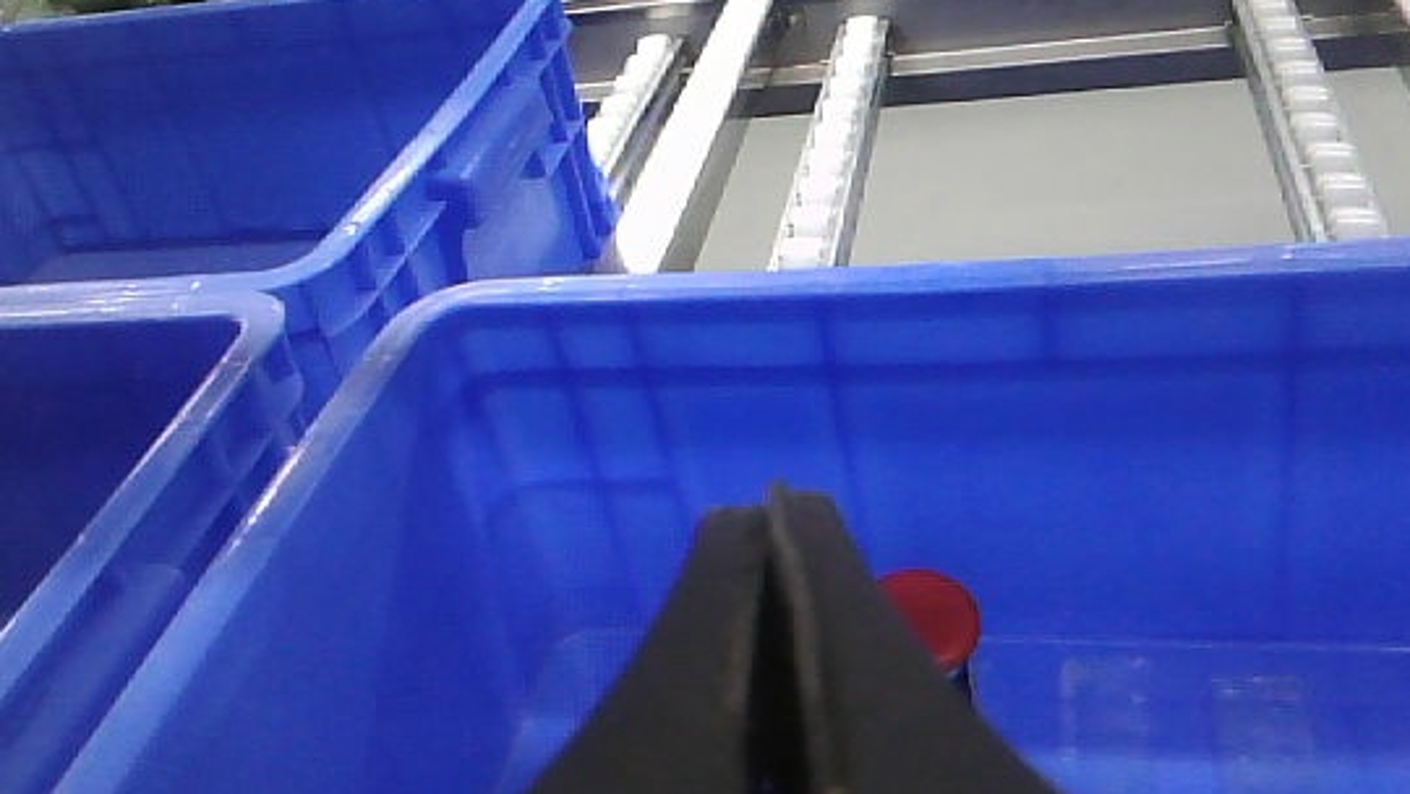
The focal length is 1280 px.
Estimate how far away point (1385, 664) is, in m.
0.42
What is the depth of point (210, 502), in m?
0.39
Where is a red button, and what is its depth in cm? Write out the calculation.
Pixel: (941, 609)
Edges: (910, 569), (971, 651)
Apparent size = sqrt((971 - 910)^2 + (651 - 569)^2) = 102 px
Actual size: about 3.1 cm
Depth = focal length * actual size / apparent size = 1280 * 3.1 / 102 = 38.9 cm
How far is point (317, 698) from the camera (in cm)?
34.7
